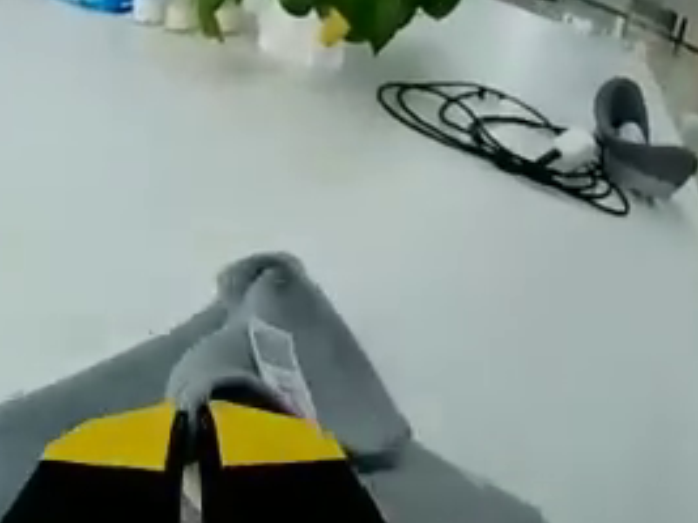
Q: pixel x=1, y=341 vs pixel x=270, y=61, which is further away
A: Pixel x=270, y=61
Q: Farther one, pixel x=662, y=129 or pixel x=492, y=32?
A: Pixel x=492, y=32
Q: What depth does the camera see pixel x=665, y=375 at? Round it.
A: About 37 cm
Q: Checking: how far is pixel x=495, y=390 from my camera right now? Round it.
A: About 33 cm
Q: Taking 60 cm as the threshold, is pixel x=550, y=64 beyond it from the camera? True or false?
A: True
